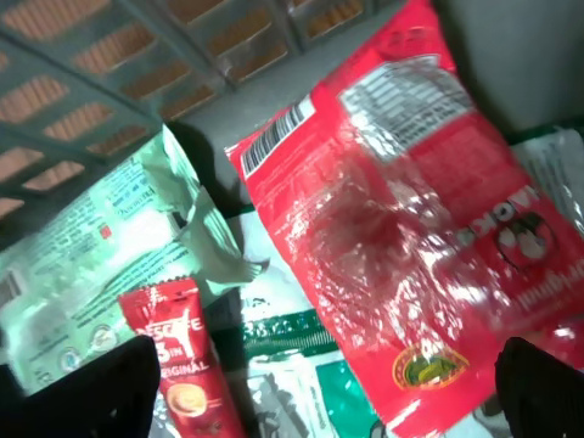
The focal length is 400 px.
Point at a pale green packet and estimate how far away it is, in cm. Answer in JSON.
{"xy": [85, 274], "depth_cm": 17.3}
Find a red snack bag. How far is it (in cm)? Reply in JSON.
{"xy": [420, 243], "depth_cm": 13.6}
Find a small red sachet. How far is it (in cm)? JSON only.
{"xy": [181, 364], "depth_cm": 16.1}
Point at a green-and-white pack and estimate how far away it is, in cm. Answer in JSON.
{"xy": [285, 353], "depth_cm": 17.9}
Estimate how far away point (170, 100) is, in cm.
16.7
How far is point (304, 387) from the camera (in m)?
0.177
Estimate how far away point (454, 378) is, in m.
0.140
